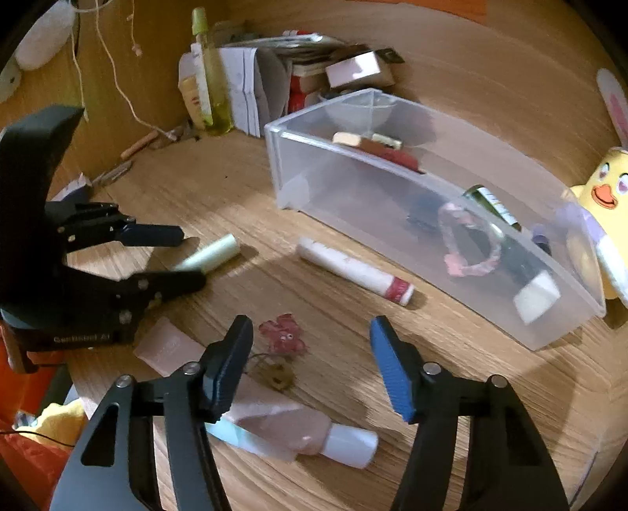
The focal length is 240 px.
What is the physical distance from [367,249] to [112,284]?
171mm

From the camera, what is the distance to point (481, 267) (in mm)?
115

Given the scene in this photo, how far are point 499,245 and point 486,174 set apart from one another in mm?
156

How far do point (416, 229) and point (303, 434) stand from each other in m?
0.125

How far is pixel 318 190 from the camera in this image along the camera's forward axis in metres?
0.167

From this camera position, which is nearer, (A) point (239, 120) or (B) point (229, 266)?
(B) point (229, 266)

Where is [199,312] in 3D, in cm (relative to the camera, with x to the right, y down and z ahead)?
(-7.4, 3.4, 14.9)

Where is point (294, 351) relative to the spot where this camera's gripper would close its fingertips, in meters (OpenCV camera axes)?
(-0.010, 0.015, 0.002)

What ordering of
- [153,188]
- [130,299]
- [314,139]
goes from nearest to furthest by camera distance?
[130,299], [314,139], [153,188]

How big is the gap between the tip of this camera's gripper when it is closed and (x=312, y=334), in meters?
0.013

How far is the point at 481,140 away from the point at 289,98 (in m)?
0.252

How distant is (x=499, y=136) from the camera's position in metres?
0.221

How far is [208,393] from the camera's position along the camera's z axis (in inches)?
2.48

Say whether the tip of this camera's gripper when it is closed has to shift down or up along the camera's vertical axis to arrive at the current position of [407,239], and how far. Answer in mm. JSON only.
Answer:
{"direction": "up", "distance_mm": 50}

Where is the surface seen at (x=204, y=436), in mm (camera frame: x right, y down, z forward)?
(-29, 49, 50)

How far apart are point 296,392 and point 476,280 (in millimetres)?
126

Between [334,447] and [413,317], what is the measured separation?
0.094m

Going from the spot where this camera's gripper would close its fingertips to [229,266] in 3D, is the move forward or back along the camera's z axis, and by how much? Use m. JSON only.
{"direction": "forward", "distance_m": 0.043}

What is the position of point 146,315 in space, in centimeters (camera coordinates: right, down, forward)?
(-12.0, 4.0, 14.7)

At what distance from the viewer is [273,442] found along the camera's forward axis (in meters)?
0.088

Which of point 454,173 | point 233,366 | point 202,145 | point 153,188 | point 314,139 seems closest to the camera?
point 233,366

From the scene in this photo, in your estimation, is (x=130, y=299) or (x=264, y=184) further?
(x=264, y=184)

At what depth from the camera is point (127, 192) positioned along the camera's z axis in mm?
250

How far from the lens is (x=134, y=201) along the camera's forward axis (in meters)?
0.234

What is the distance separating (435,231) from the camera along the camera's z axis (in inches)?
4.89

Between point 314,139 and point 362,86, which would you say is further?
point 362,86

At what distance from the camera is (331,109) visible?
0.182 m
